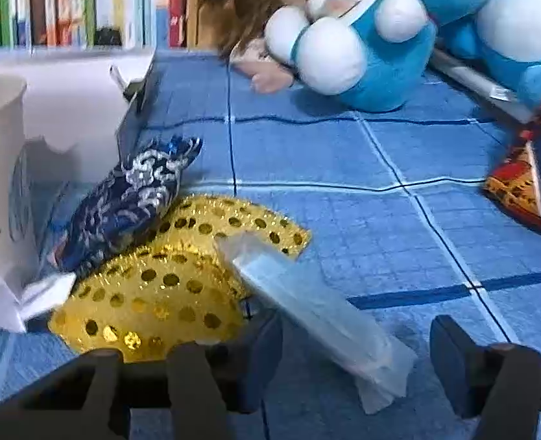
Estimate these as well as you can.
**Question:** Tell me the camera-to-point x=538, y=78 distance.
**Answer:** Its depth is about 31.6 cm.

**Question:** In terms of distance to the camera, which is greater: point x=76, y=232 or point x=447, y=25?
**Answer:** Point x=447, y=25, it's more distant.

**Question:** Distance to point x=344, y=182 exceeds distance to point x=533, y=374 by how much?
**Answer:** Point x=344, y=182 sits 23.4 cm further back.

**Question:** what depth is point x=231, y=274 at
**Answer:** 18.7 cm or so.

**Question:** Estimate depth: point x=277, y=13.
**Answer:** Estimated at 46.1 cm.

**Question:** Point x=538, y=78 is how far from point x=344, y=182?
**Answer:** Around 17.6 cm.

